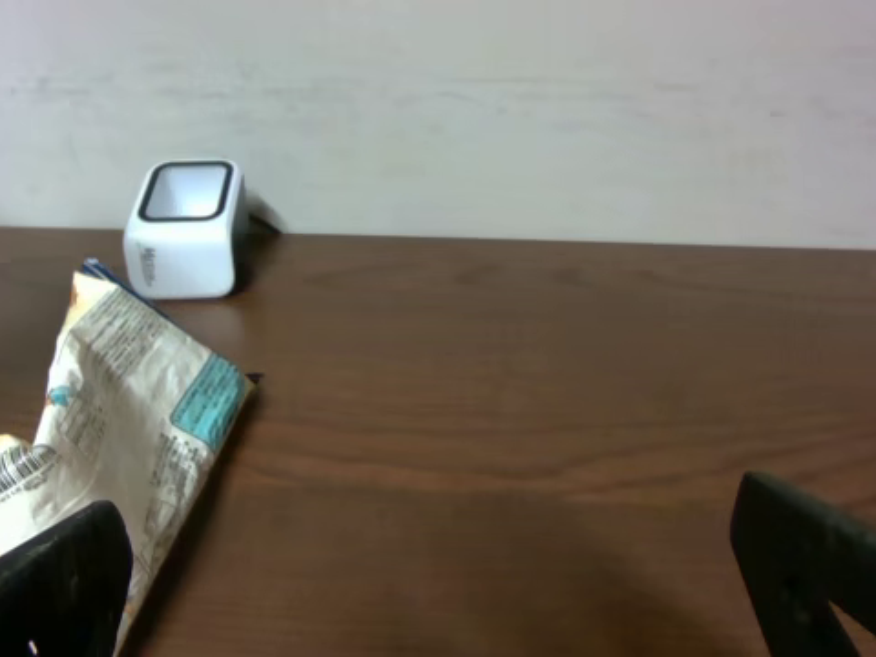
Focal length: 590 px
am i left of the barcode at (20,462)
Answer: no
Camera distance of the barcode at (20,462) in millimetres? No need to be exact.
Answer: approximately 209 mm
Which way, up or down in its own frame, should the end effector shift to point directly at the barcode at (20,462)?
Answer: down
